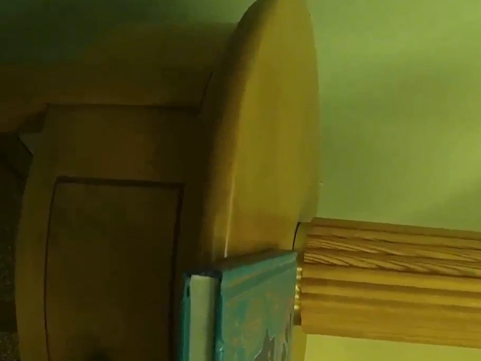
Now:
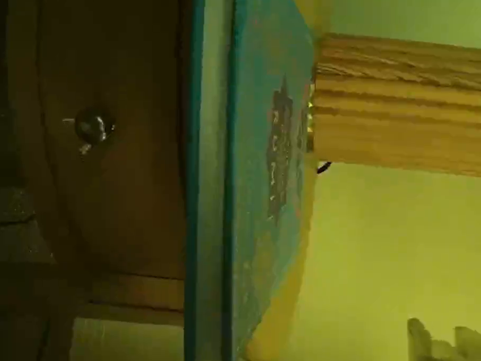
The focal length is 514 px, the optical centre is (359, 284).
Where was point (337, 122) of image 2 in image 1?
[322, 306]
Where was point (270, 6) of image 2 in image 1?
[250, 299]
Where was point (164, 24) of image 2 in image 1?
[159, 287]
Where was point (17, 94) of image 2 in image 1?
[25, 334]
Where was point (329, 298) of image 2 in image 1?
out of view
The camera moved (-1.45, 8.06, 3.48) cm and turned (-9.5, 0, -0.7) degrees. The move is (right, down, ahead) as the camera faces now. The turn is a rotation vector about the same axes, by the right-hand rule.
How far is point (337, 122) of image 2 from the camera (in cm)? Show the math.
Match in image 1: (322, 306)
Lens distortion: small
Without the rotation = (322, 306) rotated by (9.5, 0, 0.7) degrees = (322, 220)
Parallax in y = 220 - 122 = 98 px
Pixels from centre = 220 - 284 = -64 px
Depth = (focal length * move down - pixels from centre * move ahead) / parallax = (514 * 8.06 - (-64) * 3.48) / 98 = (4142.84 - (-222.72)) / 98 = 4365.56 / 98 = 44.5 cm
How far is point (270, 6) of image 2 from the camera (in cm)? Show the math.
Match in image 1: (250, 299)
Lens distortion: too large to triangulate
Estimated depth ≈ 20.4 cm
